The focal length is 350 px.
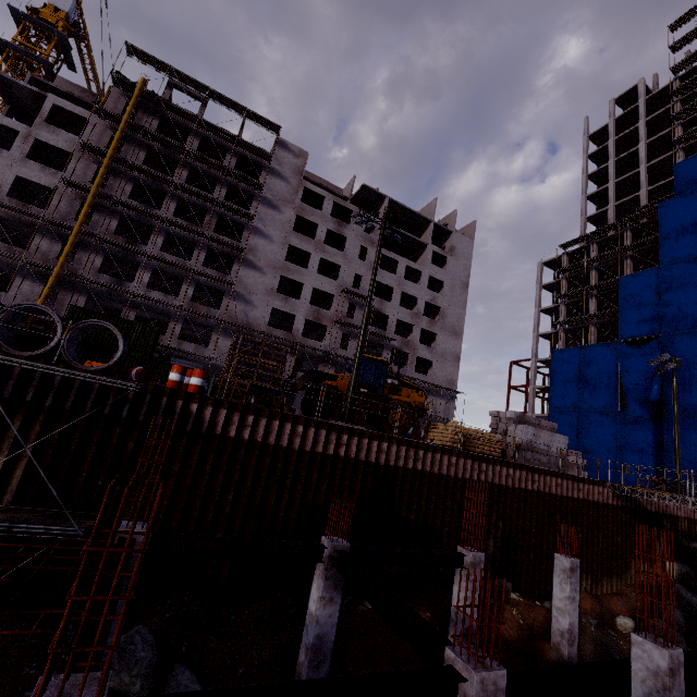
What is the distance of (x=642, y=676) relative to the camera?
22.6ft

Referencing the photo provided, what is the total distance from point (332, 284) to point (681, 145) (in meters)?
48.7

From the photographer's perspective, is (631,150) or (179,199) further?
(631,150)

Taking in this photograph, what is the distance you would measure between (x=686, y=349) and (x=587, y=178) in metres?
36.3

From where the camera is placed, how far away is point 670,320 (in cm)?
3591

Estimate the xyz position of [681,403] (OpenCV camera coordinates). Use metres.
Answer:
(31.77, 5.25, 33.28)

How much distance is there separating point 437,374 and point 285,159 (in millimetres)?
33242

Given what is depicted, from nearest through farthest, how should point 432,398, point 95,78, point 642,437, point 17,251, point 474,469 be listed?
point 474,469, point 17,251, point 642,437, point 432,398, point 95,78

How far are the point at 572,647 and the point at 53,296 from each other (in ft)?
156

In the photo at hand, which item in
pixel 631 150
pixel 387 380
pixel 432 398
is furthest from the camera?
pixel 631 150

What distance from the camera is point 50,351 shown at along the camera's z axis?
37.1 feet

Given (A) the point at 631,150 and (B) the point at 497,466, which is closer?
(B) the point at 497,466

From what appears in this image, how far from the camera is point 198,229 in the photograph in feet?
114

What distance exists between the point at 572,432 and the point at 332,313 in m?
31.9

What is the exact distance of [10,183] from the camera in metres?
29.9

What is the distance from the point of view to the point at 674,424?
93.4 feet

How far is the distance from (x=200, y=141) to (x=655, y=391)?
55.2m

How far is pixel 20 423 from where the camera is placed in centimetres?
1014

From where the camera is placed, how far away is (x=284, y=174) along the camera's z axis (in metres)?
41.6

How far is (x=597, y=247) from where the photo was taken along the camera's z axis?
47.5m

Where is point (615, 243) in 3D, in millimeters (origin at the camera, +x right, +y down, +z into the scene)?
(36202, -14230, 47188)

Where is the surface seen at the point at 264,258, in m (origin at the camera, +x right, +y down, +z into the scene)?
(-9.45, -10.05, 39.00)

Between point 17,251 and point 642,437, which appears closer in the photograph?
point 17,251
